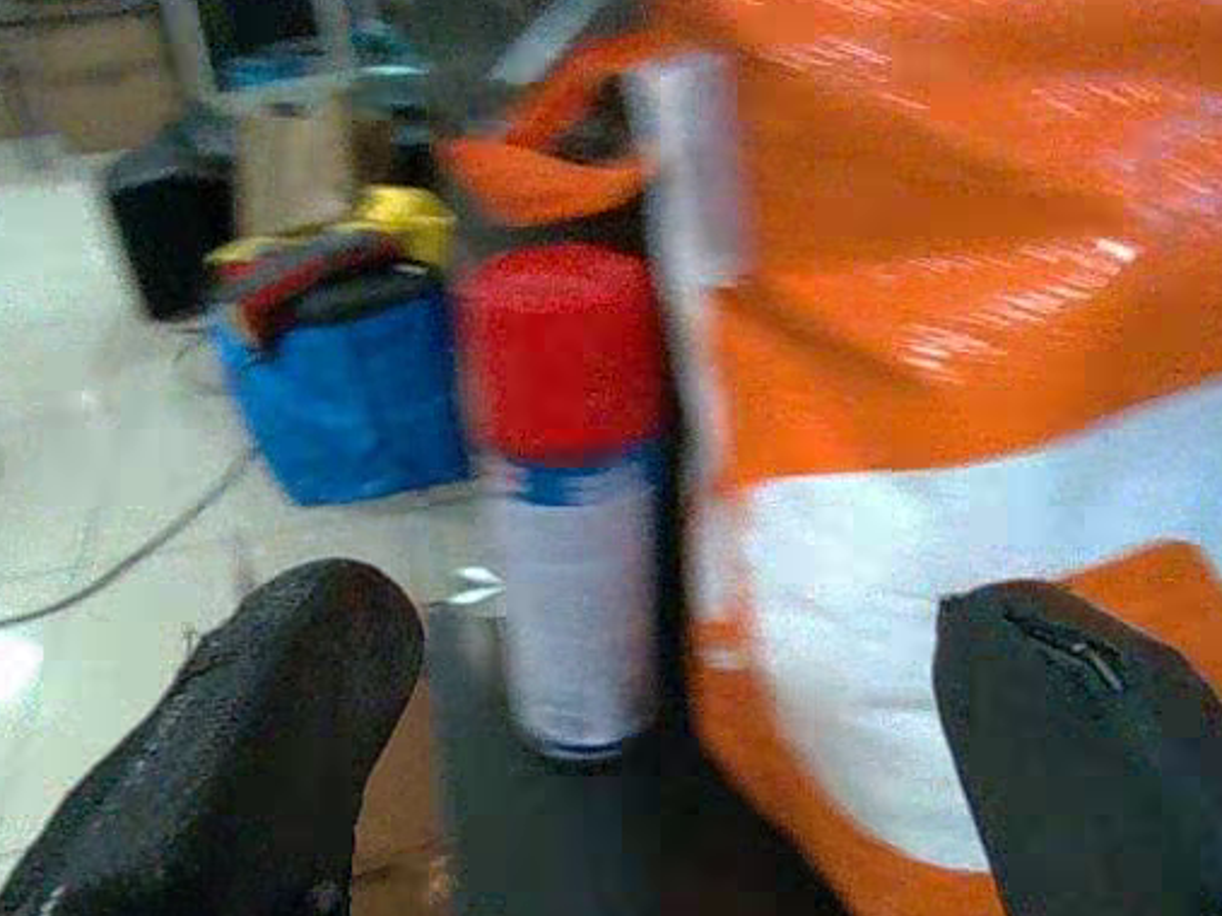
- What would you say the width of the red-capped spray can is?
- around 6.2 cm
